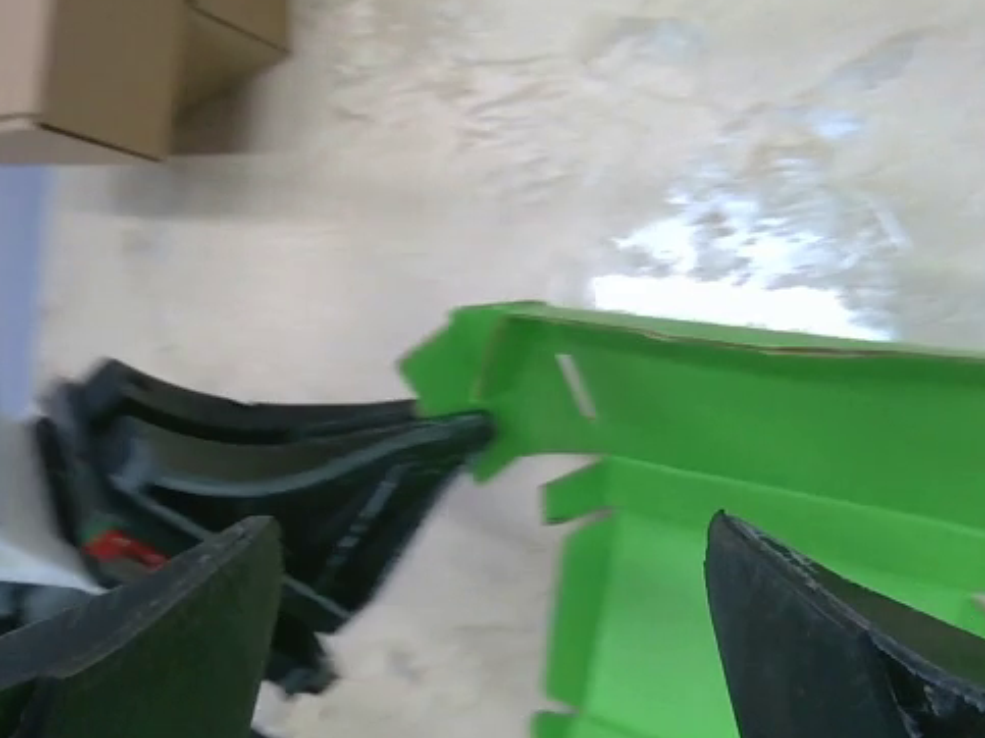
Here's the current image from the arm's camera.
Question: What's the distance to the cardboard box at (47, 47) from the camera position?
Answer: 12.9 in

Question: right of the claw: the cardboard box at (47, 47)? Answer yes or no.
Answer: No

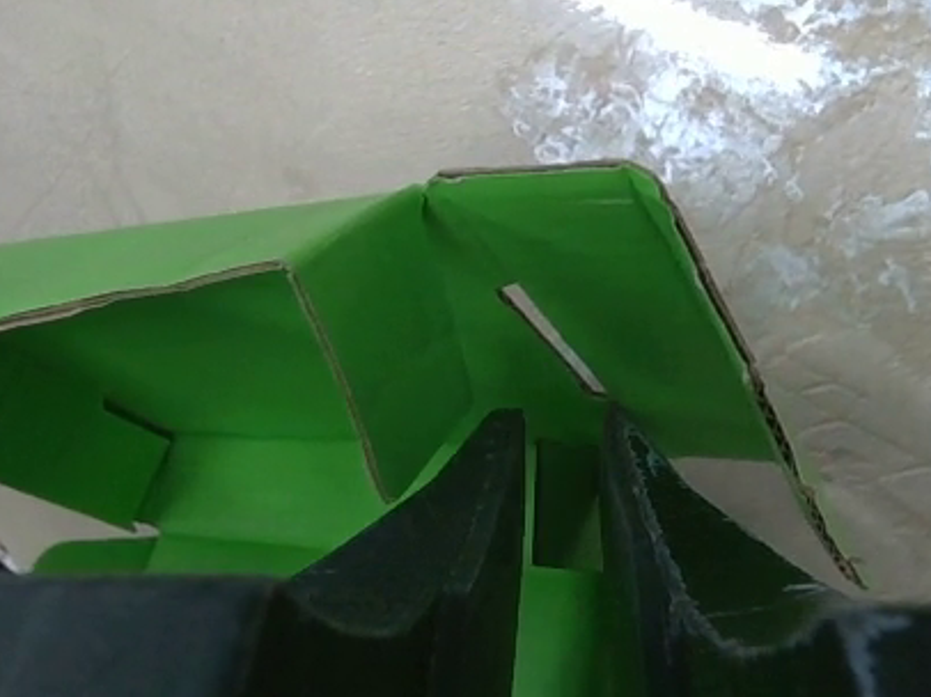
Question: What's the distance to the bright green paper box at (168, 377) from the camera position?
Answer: 6.7 in

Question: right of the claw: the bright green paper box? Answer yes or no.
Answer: No

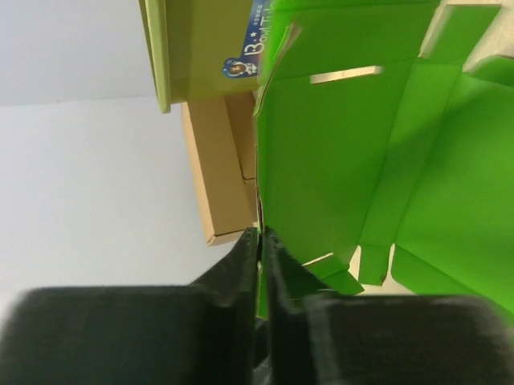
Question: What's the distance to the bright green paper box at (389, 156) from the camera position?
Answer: 7.7 in

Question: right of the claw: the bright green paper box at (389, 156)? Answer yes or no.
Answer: Yes

